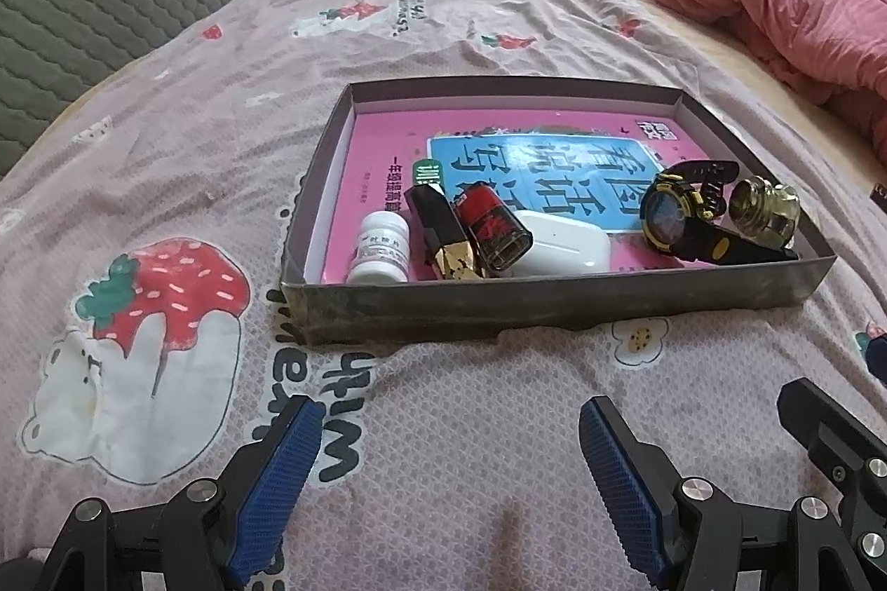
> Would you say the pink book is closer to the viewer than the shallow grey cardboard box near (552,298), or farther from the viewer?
Farther
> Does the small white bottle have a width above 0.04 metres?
No
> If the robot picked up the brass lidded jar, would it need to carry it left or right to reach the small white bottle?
Left
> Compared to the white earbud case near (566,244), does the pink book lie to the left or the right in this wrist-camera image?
Left
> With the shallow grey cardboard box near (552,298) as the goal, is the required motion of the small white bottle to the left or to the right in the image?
Right
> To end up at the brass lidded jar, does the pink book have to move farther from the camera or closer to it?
Closer
